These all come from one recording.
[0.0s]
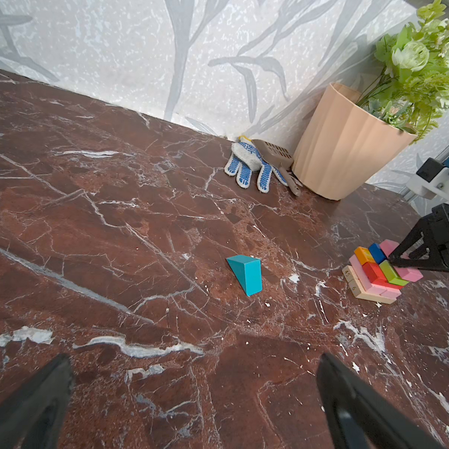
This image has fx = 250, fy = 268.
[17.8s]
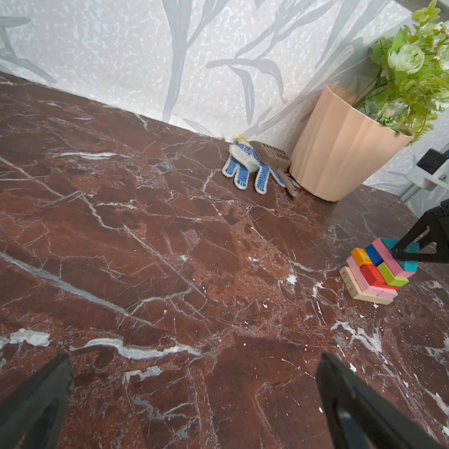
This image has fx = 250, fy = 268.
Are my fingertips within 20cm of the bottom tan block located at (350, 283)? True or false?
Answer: false
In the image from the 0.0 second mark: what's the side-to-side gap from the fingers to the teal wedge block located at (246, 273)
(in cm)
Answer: right by 7.0cm
